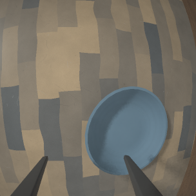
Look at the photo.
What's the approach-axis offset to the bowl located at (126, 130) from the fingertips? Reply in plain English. To be level with the bowl located at (126, 130), the gripper must still advance 0.063 m.
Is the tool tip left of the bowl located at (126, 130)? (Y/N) Y
